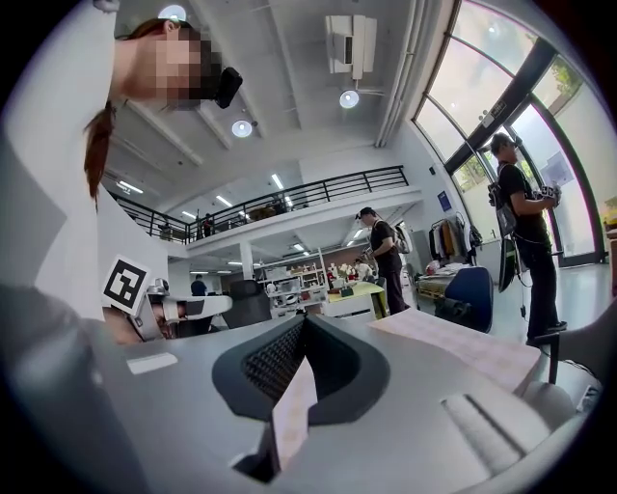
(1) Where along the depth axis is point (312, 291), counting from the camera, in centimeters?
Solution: Roughly 352.8 centimeters from the viewpoint.
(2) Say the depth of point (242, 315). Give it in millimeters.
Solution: About 1142 millimeters.
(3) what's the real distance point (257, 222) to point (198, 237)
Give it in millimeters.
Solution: About 2931 millimeters apart.
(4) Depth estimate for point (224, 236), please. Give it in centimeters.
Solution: About 399.3 centimeters from the camera.
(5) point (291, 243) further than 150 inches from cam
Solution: yep
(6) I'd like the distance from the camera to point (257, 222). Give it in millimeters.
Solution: I'd estimate 3900 millimeters.
